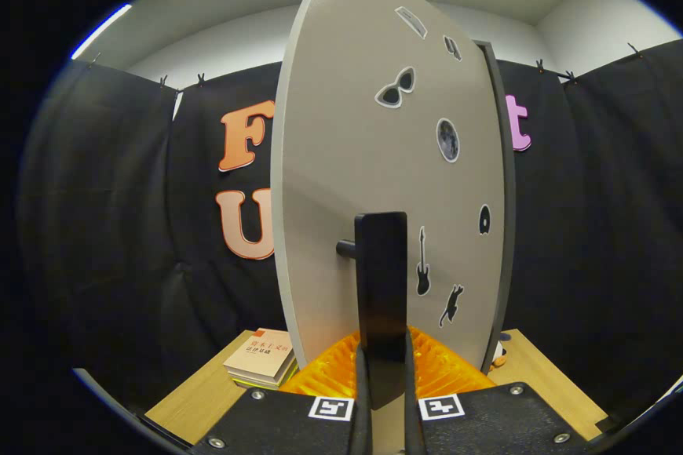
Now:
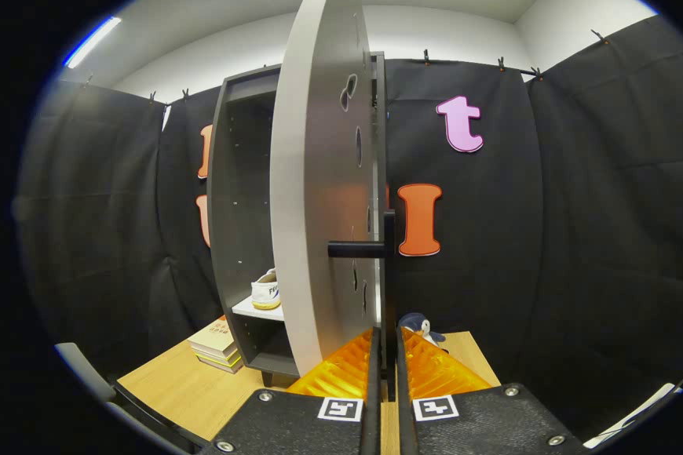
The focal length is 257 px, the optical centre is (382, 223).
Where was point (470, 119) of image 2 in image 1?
[519, 118]
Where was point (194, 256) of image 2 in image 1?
[211, 261]
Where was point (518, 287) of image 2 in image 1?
[562, 284]
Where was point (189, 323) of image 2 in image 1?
[208, 337]
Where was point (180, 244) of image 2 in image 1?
[195, 247]
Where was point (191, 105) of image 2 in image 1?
[209, 91]
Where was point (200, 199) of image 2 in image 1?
[221, 196]
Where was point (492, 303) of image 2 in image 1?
[539, 301]
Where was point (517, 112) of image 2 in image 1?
[558, 113]
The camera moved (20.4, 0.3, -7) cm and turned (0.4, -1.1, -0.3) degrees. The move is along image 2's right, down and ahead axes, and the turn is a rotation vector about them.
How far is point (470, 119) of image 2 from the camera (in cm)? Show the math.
In image 1: (519, 118)
Lens distortion: too large to triangulate
Depth ≈ 88.0 cm
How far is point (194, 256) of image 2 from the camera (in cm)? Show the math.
In image 1: (211, 261)
Lens distortion: too large to triangulate
Depth ≈ 94.2 cm
